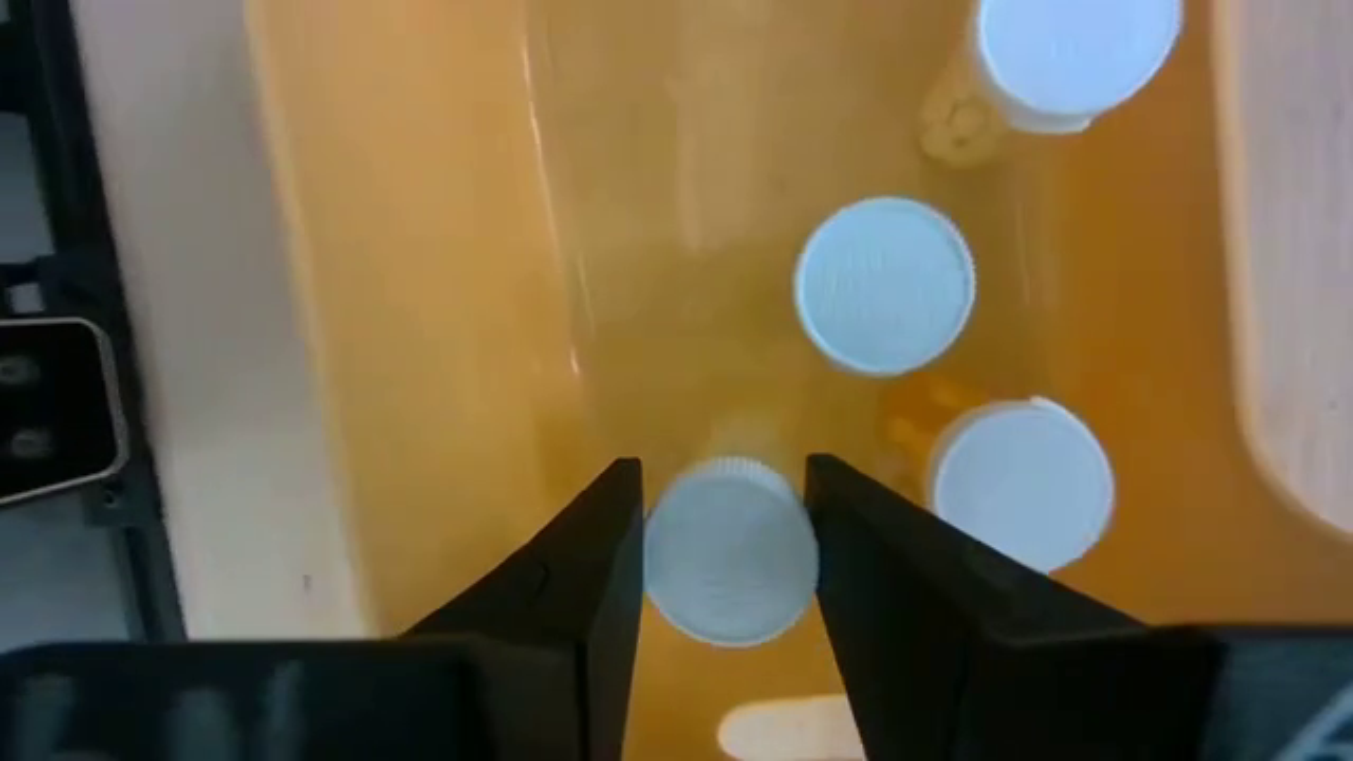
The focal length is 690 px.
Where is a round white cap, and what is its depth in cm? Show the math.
Position in the image: (1022, 474)
Edge pixels: (946, 432), (1106, 522)
Size in pixels = √((1106 − 946)² + (522 − 432)²) = 184 px
Actual size ≈ 2.6 cm
Depth = focal length × actual size / size in pixels = 690 × 2.6 / 184 = 9.8 cm
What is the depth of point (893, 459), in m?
0.164
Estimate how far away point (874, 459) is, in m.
0.165
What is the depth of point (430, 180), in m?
0.127
